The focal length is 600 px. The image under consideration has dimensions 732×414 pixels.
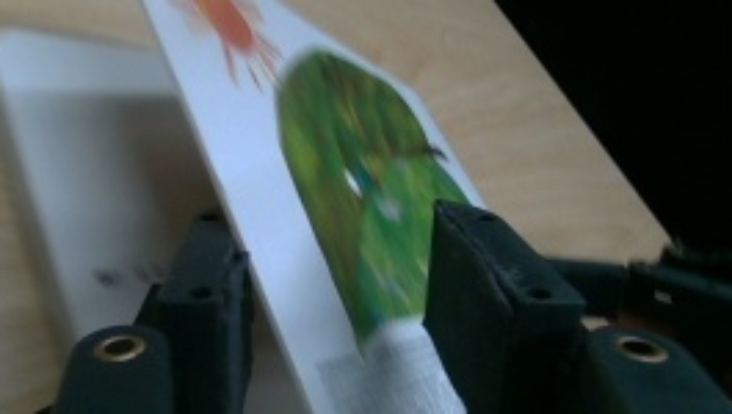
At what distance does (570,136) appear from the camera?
0.475 meters

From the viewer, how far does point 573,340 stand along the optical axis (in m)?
0.077

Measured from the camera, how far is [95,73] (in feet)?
0.531

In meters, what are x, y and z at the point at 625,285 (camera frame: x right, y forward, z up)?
(0.100, 0.248, -0.031)

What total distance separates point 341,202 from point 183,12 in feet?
0.176

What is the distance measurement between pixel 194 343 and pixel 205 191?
0.103 meters

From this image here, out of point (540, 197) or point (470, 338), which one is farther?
point (540, 197)

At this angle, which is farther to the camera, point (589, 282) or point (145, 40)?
point (589, 282)

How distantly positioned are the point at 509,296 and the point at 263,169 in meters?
0.047

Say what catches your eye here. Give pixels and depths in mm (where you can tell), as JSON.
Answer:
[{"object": "cover", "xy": [360, 178]}, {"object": "white page", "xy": [70, 147], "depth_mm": 142}]

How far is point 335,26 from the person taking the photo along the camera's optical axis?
0.293 m

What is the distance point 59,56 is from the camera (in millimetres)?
155

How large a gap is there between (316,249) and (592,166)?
40.5cm

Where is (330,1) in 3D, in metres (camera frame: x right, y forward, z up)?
(-0.019, 0.305, 0.104)

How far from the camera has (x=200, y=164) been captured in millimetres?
172

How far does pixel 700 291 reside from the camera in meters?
0.238

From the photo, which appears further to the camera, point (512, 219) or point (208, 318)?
point (512, 219)

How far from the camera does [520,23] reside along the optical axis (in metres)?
0.656
